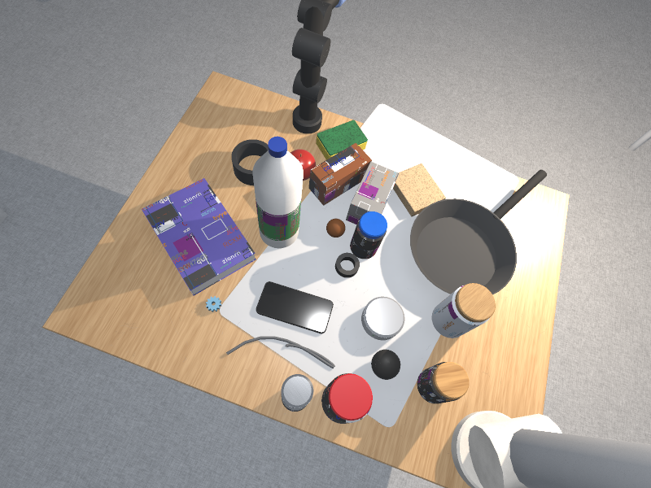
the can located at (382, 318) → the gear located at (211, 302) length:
348 mm
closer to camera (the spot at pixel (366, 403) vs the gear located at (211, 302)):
the spot at pixel (366, 403)
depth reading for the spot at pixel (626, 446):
458 mm
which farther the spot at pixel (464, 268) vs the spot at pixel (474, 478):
the spot at pixel (464, 268)
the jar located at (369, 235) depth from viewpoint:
825 mm
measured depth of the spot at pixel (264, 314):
853 mm
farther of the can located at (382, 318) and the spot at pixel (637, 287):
the spot at pixel (637, 287)
